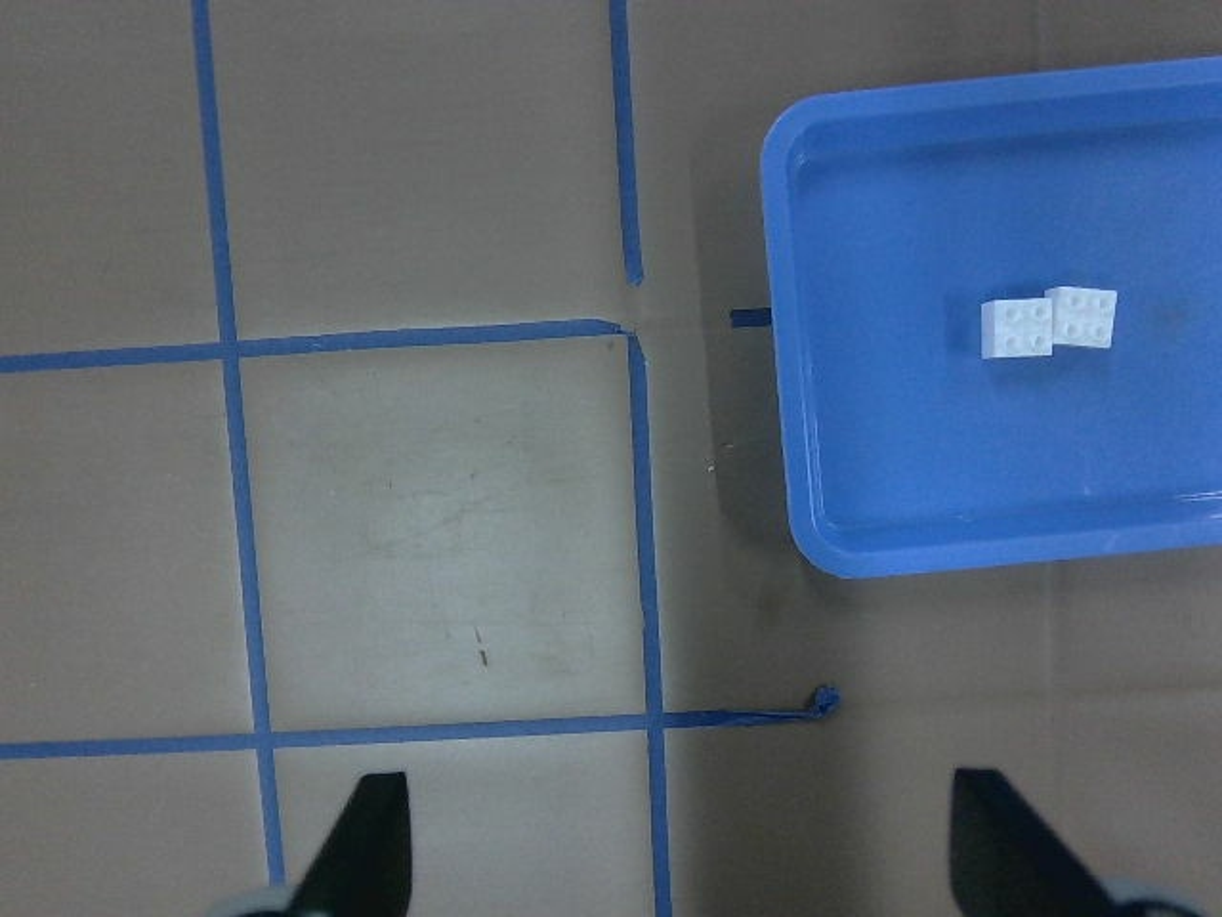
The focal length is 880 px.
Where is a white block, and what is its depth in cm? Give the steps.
Pixel: (1016, 325)
Edge pixels: (983, 329), (1053, 326)
Size in the image = √((1053 - 983)² + (329 - 326)²) = 70 px
Actual size ≈ 3.8 cm
Depth = focal length × actual size / size in the image = 880 × 3.8 / 70 = 47.8 cm
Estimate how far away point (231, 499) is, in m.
0.54
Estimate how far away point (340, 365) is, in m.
0.53
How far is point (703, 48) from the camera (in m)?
0.51
